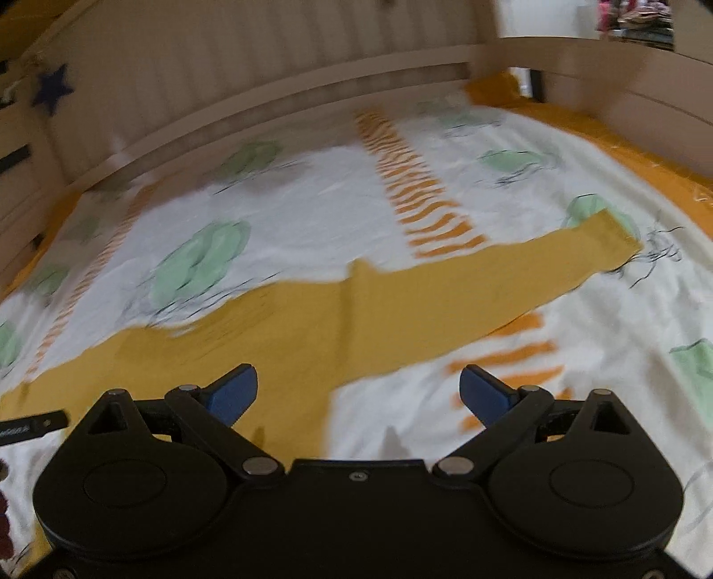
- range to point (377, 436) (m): 0.221
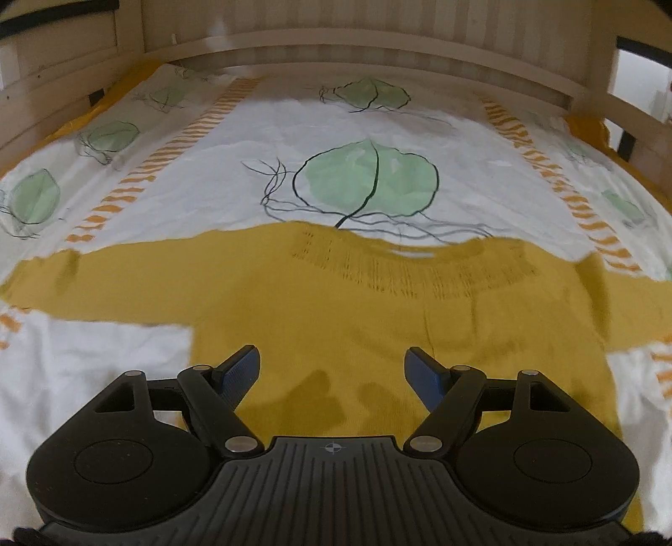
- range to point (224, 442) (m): 0.060
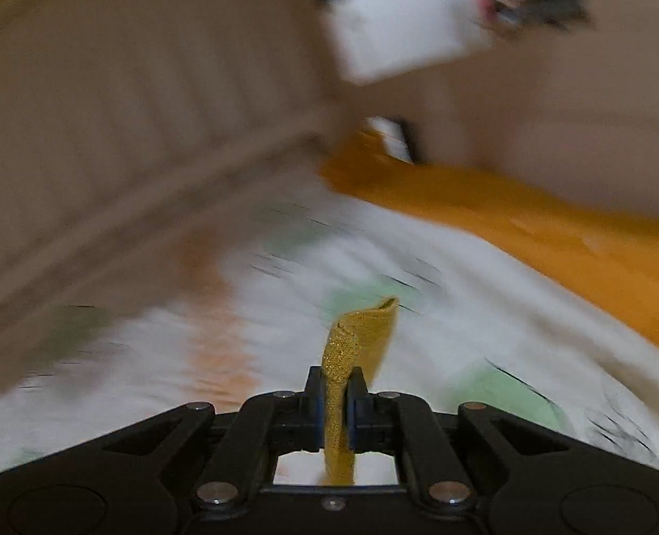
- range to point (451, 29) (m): 1.111
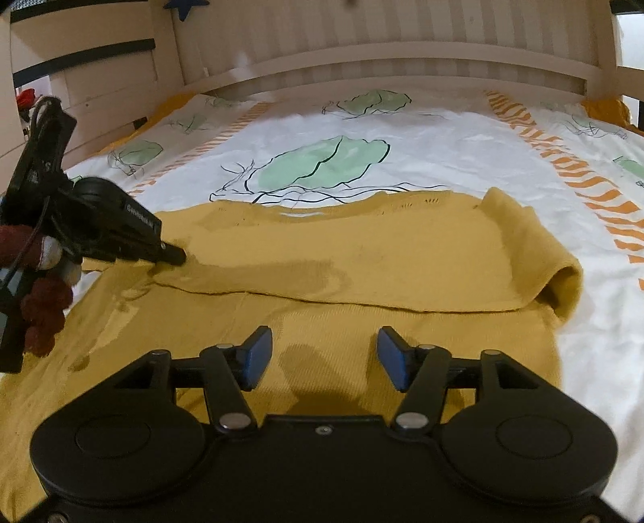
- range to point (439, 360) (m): 0.084
